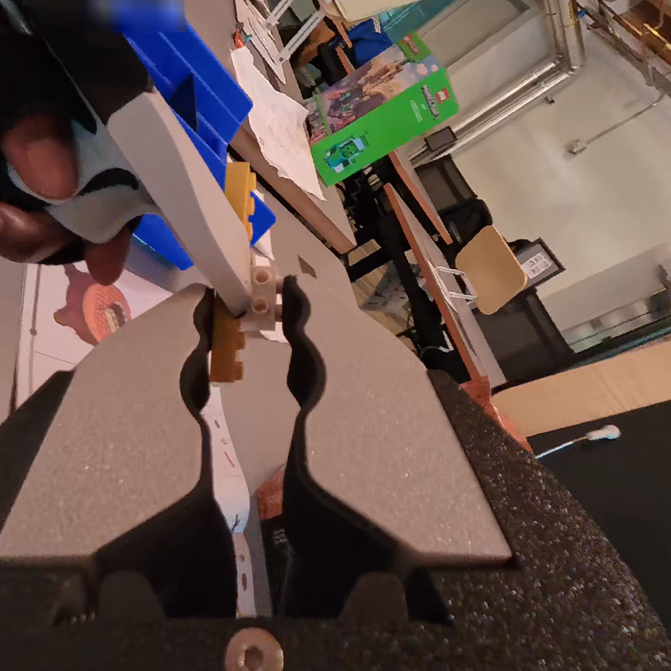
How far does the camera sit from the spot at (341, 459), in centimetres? Somewhere near 7.8 cm.
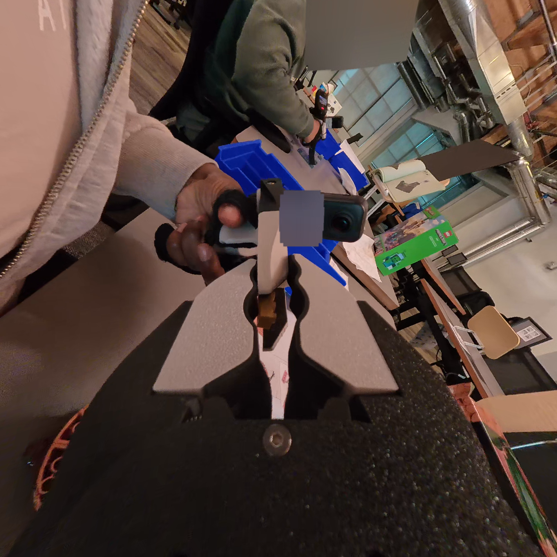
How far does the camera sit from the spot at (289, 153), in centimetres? Somewhere near 87.4 cm.
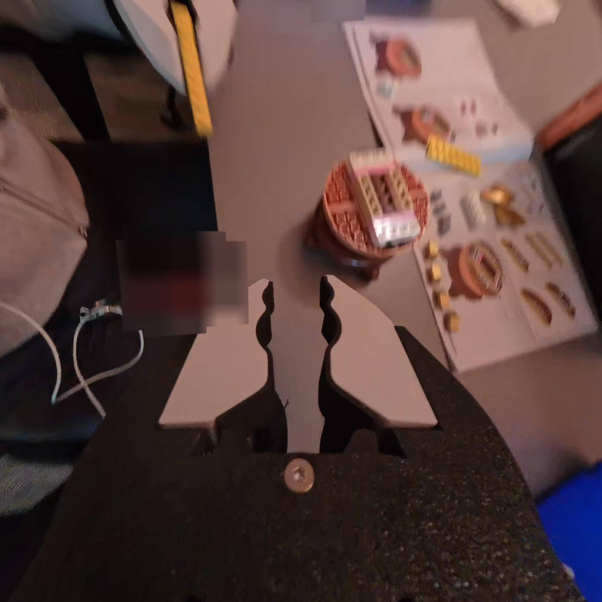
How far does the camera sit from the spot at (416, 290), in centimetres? Somewhere near 23.2 cm.
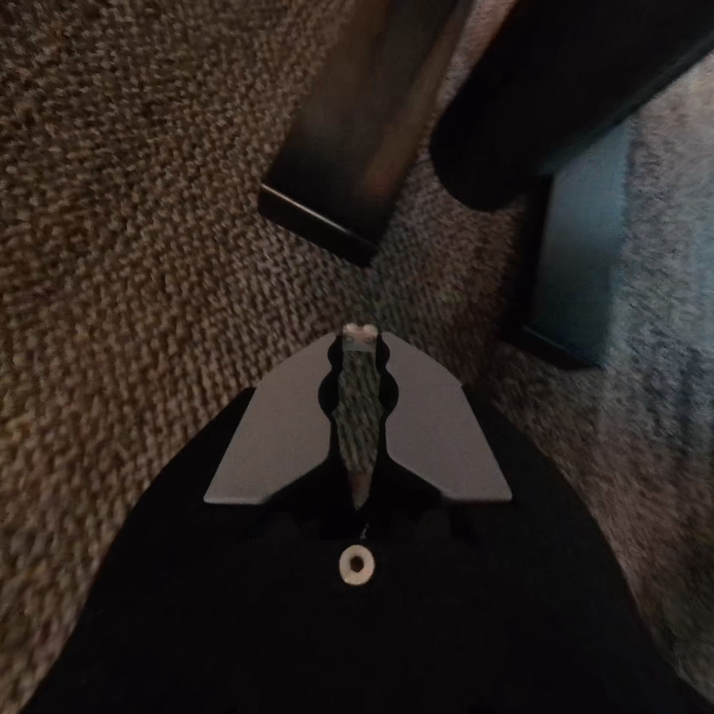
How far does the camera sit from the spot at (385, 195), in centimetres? Somewhere near 18.9 cm.
